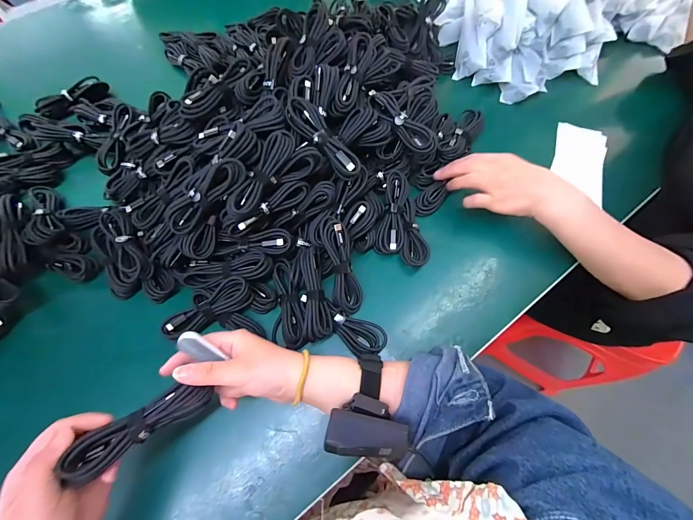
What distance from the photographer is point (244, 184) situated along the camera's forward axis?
34.2 centimetres

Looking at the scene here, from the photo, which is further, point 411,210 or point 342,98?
point 411,210

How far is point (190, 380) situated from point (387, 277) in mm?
284

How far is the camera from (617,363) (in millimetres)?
719

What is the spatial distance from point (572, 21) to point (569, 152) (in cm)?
22.5

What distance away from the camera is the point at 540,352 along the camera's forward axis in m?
1.11

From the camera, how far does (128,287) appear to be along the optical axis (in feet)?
1.28

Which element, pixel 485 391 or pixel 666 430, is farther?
pixel 666 430

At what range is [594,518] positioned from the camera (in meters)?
0.18

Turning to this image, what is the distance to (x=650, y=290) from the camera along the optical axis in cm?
36.0

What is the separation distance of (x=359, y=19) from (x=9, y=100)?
0.73 m

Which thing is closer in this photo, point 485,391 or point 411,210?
point 485,391

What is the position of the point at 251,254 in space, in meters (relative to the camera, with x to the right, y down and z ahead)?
(-0.119, -0.006, 0.381)

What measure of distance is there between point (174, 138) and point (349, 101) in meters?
0.24

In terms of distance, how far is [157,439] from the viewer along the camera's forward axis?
333 mm

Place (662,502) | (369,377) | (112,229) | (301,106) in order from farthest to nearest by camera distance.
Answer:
1. (112,229)
2. (301,106)
3. (369,377)
4. (662,502)

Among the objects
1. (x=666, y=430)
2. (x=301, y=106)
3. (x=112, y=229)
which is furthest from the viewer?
(x=666, y=430)

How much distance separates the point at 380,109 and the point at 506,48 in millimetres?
282

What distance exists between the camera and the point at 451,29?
58.2 centimetres

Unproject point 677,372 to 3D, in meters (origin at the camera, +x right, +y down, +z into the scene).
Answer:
(1.194, 0.406, 1.113)

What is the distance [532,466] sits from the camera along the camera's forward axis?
0.22 metres

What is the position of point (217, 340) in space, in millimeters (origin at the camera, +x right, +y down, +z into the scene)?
(-124, 77, 293)

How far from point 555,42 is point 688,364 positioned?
4.106 feet
